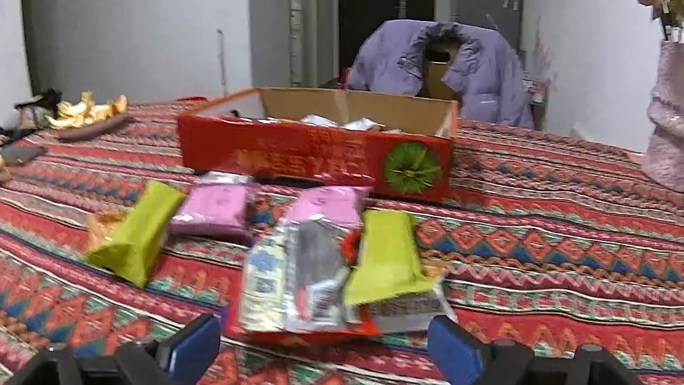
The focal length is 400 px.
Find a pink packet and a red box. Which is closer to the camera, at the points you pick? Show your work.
Pink packet: pixel (337, 205), depth ≈ 36.3 cm
Red box: pixel (250, 132), depth ≈ 42.9 cm
Depths: 36.3 < 42.9
Closer: pink packet
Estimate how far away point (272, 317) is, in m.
0.235
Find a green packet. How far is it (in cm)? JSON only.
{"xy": [130, 254], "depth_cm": 30.3}
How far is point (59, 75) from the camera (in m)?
3.324
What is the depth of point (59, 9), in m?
2.922
